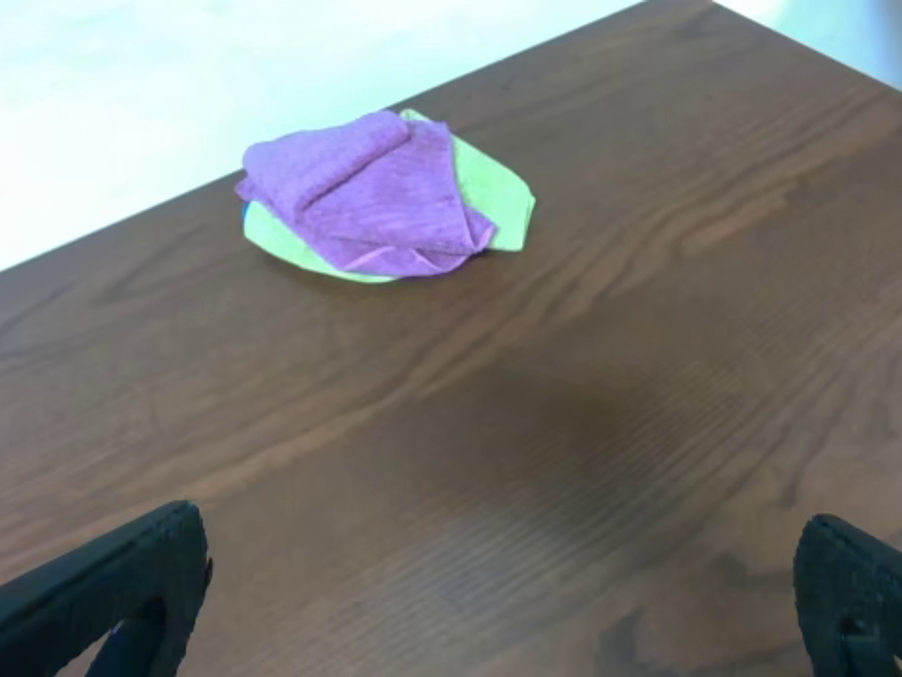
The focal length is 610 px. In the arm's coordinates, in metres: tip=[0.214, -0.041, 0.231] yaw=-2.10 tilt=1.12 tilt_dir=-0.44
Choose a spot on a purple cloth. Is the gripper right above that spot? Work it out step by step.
Purple cloth: at (354, 181)
Going straight down, the gripper lands: below the picture
Offset right in the picture ≈ -0.139 m
Offset up in the picture ≈ 0.342 m
Picture right, in the arm's axes = (cos(yaw), sin(yaw)) = (cos(-2.10), sin(-2.10)) = (-0.505, -0.863)
Picture up, in the arm's axes = (-sin(yaw), cos(yaw)) = (0.863, -0.505)
Move = offset right * picture right + offset up * picture up = -0.139 * (-0.505, -0.863) + 0.342 * (0.863, -0.505) = (0.365, -0.053) m
New position = tip + move = (0.214, -0.041) + (0.365, -0.053) = (0.579, -0.094) m
Length of the move = sqrt(0.365^2 + (-0.053)^2) = 0.369 m
Lined up (within 0.02 m)? 0.369 >= 0.02, so no
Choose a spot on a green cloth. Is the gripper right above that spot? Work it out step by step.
Green cloth: at (495, 190)
Going straight down, the gripper lands: below the picture
Offset right in the picture ≈ -0.040 m
Offset up in the picture ≈ 0.364 m
Picture right, in the arm's axes = (cos(yaw), sin(yaw)) = (cos(-2.10), sin(-2.10)) = (-0.505, -0.863)
Picture up, in the arm's axes = (-sin(yaw), cos(yaw)) = (0.863, -0.505)
Move = offset right * picture right + offset up * picture up = -0.040 * (-0.505, -0.863) + 0.364 * (0.863, -0.505) = (0.334, -0.149) m
New position = tip + move = (0.214, -0.041) + (0.334, -0.149) = (0.548, -0.190) m
Length of the move = sqrt(0.334^2 + (-0.149)^2) = 0.366 m
Lined up (within 0.02 m)? 0.366 >= 0.02, so no
